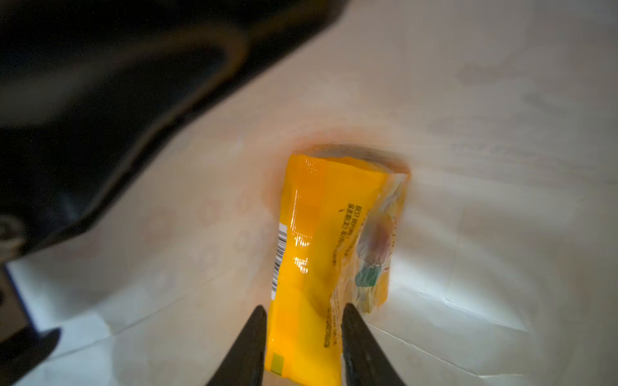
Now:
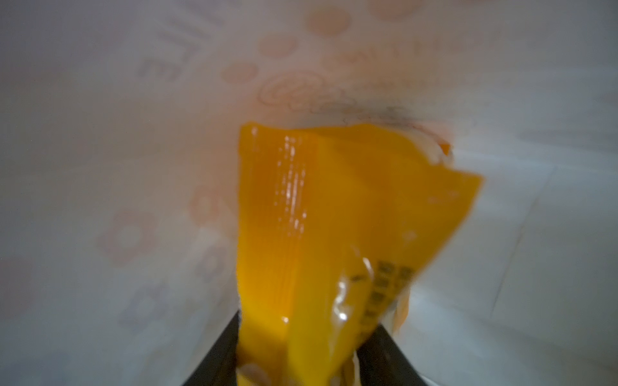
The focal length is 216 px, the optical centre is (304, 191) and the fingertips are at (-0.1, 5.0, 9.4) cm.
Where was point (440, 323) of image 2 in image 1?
[411, 305]
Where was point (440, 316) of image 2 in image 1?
[411, 301]
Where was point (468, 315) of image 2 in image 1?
[430, 298]
